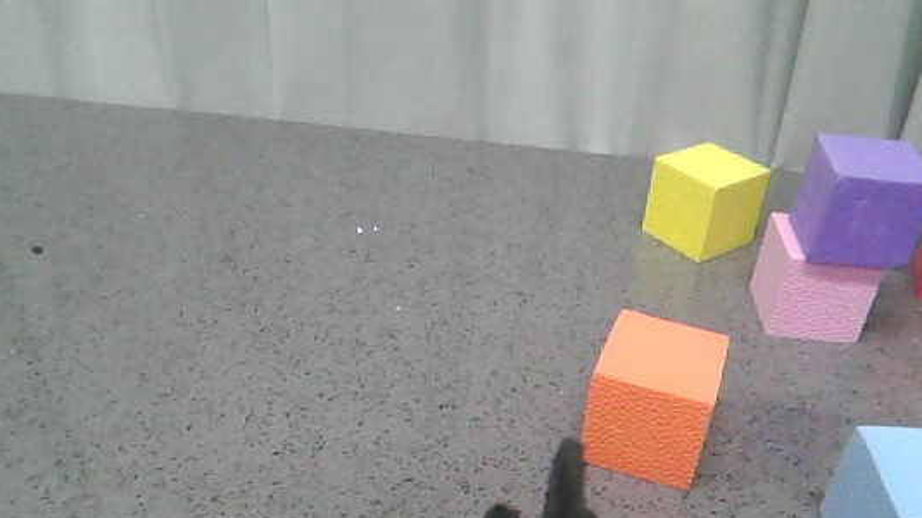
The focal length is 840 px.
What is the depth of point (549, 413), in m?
0.468
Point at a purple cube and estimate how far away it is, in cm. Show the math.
Position in the image: (865, 202)
Edge pixels: (859, 267), (870, 138)
Size in the image = √((870 − 859)² + (267 − 138)²) = 129 px
Actual size ≈ 7.7 cm
Distance = focal length × actual size / size in the image = 840 × 7.7 / 129 = 50.1 cm
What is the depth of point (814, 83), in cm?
71.1
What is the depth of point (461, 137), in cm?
75.4
